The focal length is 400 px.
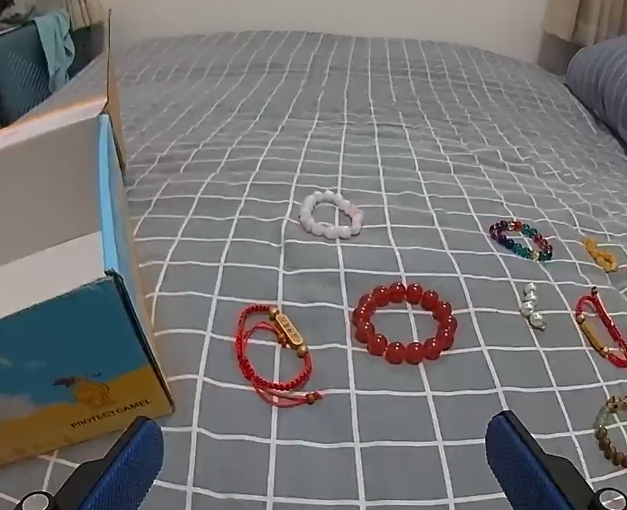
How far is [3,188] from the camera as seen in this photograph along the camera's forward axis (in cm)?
28.4

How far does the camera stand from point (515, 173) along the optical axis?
501mm

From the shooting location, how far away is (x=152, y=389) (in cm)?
20.1

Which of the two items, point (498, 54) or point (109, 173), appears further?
point (498, 54)

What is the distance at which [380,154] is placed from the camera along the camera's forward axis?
0.525m

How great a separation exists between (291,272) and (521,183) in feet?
1.141

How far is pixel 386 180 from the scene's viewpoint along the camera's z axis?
0.460m

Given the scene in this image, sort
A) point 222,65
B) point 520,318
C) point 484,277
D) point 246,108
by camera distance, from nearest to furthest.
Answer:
point 520,318 < point 484,277 < point 246,108 < point 222,65

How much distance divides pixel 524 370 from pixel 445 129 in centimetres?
49.4

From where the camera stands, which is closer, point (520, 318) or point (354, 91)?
point (520, 318)

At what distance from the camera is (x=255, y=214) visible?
15.47 inches

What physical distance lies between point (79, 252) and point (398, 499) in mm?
351

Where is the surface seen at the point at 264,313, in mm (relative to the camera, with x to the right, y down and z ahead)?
(-36, 42, 289)

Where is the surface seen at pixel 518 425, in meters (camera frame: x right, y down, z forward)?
(0.055, 0.044, 0.090)

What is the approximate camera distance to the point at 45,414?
0.173 meters

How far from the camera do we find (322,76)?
0.870m

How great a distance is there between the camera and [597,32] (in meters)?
0.838

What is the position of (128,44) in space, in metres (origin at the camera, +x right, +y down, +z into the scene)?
(-0.628, -0.746, 1.133)

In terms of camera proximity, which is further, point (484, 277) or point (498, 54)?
point (498, 54)

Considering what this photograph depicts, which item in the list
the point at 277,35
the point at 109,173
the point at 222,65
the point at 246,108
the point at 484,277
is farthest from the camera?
the point at 277,35

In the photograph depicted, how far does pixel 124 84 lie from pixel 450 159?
869 mm

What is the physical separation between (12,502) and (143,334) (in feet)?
0.527

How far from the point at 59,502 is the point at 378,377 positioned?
21.1cm
